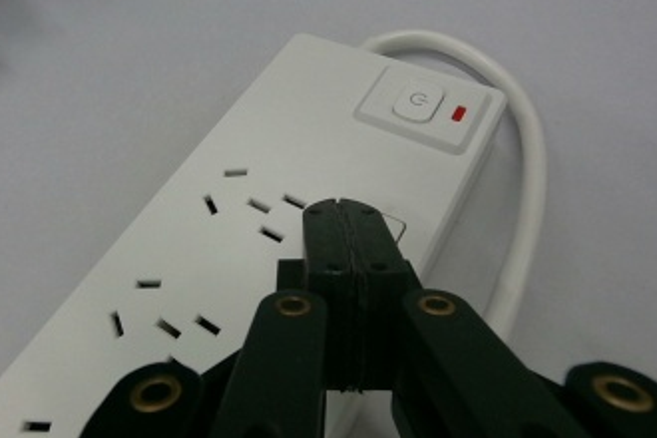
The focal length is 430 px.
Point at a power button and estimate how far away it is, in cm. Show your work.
Pixel: (419, 102)
Edges: (402, 93), (435, 109)
Span in pixels = √((435 - 402)² + (109 - 93)²) = 37 px
True span ≈ 1.2 cm
Distance from the camera = focal length · true span / span in pixels = 430 · 1.2 / 37 = 13.9 cm
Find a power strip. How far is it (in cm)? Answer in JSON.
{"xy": [357, 126], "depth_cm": 14.5}
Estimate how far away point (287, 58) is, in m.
0.168
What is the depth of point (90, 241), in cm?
16.7
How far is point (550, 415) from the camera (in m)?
0.050
